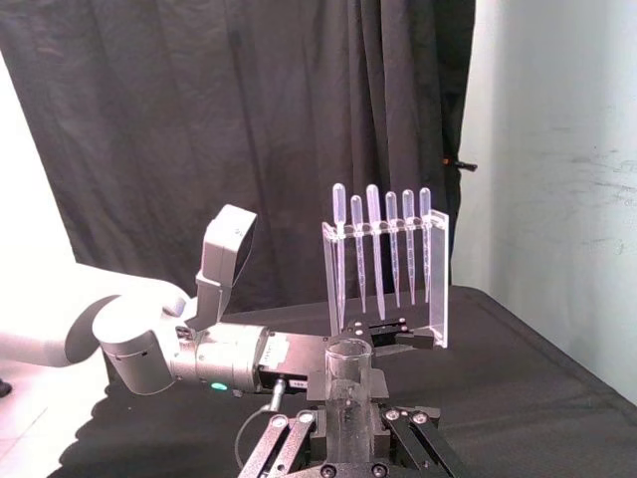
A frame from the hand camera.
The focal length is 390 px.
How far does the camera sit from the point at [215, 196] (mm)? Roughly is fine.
1165
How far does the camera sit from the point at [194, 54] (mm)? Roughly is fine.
1061
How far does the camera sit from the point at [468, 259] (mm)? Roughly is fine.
1410
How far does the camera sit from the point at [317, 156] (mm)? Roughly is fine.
1124
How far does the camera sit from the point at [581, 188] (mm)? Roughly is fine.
819
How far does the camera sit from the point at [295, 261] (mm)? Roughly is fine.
1222
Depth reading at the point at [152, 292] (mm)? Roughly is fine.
369
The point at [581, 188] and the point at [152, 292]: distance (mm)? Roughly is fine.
854
